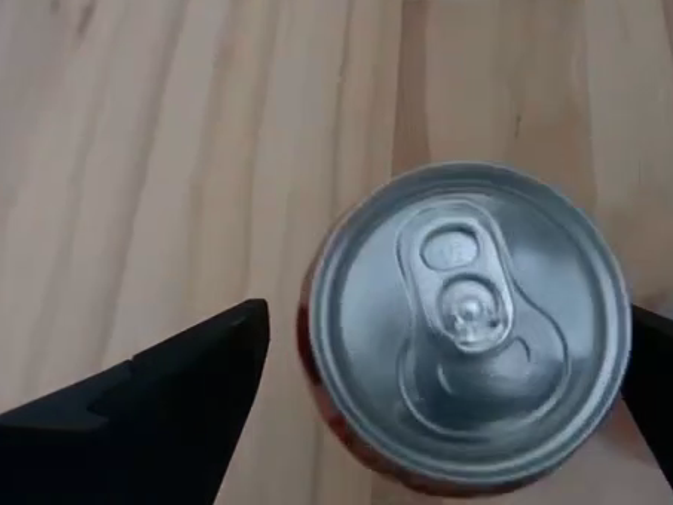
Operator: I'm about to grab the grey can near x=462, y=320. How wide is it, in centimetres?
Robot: 5.9 cm.
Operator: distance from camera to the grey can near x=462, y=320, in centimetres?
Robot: 8.3 cm.
